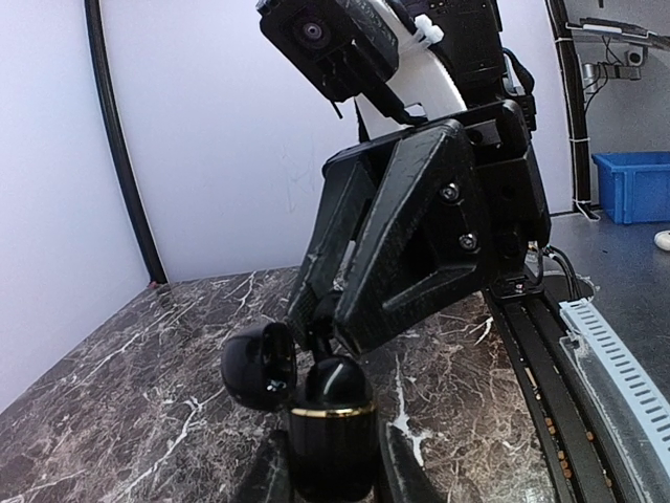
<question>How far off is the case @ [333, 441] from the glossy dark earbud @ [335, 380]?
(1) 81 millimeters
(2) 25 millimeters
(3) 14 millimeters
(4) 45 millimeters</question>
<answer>3</answer>
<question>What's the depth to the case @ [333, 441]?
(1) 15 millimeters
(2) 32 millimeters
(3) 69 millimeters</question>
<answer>3</answer>
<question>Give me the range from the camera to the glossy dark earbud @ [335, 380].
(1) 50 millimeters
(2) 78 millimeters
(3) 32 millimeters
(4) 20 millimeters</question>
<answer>2</answer>
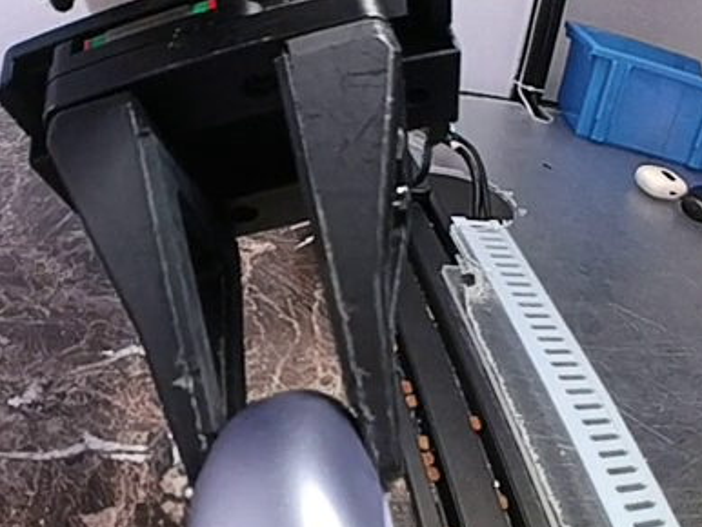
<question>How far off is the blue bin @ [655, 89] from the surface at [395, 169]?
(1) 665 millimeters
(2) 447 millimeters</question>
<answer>1</answer>
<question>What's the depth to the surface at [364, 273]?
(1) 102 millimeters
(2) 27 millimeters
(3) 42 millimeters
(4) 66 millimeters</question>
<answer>1</answer>
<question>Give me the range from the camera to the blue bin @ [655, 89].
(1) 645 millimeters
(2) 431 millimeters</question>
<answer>1</answer>
